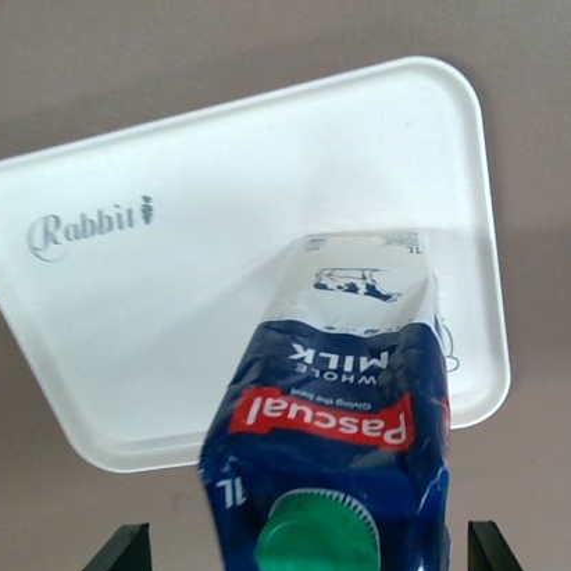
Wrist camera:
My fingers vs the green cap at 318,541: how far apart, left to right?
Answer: About 4mm to the right.
